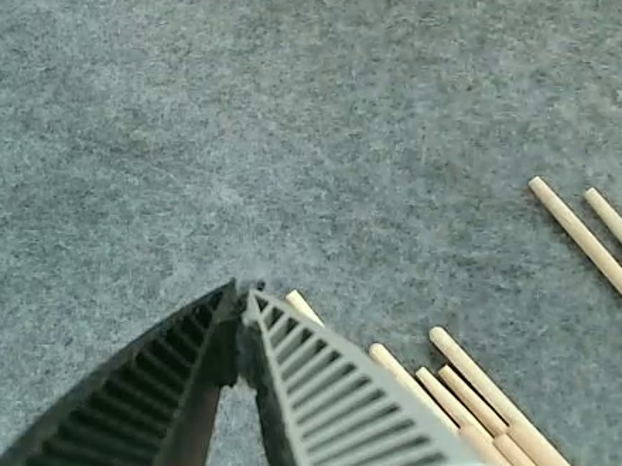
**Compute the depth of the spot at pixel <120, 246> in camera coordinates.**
approx. 0.216 metres

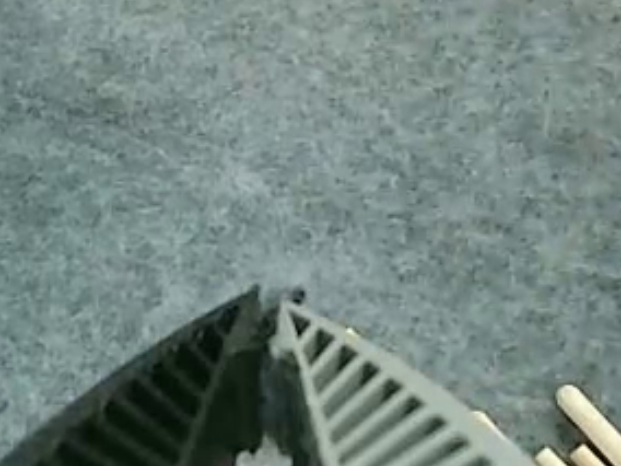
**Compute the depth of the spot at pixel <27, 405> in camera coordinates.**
approx. 0.212 metres

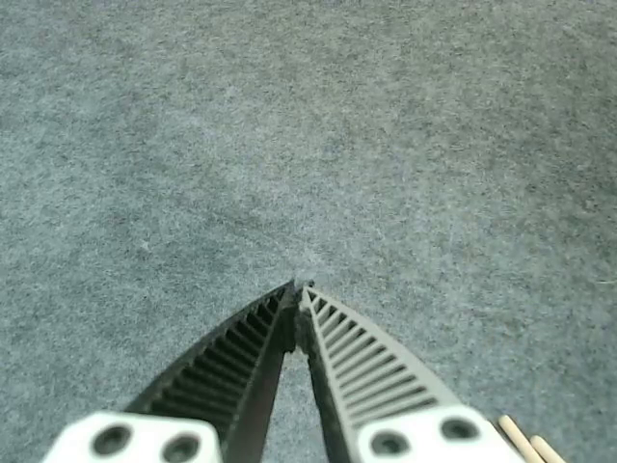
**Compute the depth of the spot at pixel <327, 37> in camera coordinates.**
approx. 0.290 metres

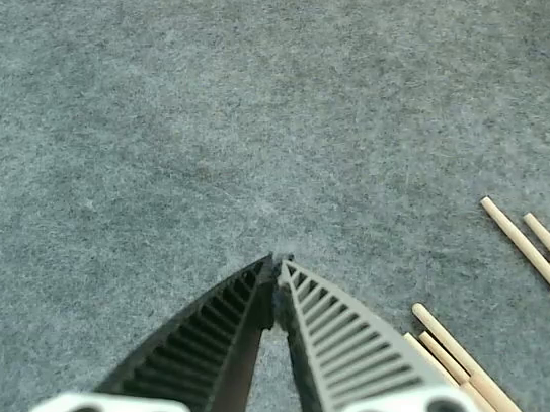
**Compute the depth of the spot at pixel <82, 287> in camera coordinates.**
approx. 0.215 metres

